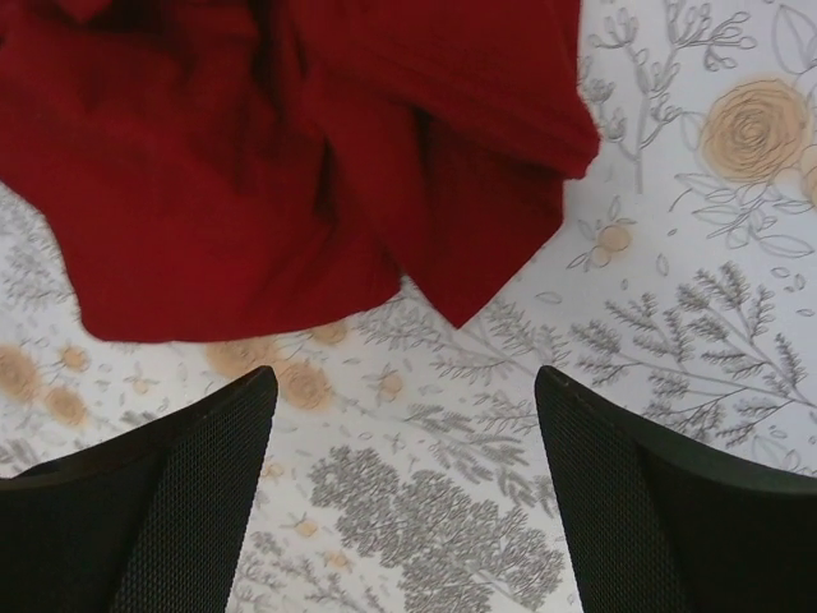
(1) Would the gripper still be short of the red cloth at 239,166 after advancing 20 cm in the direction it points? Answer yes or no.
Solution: No.
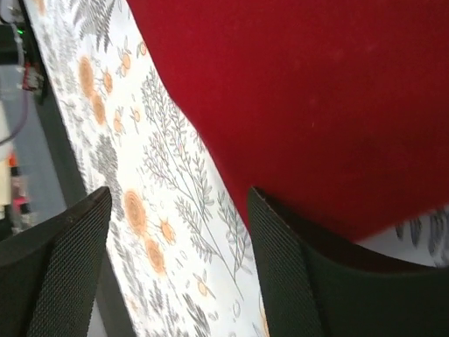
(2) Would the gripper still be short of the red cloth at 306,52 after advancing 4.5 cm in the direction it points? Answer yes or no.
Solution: No.
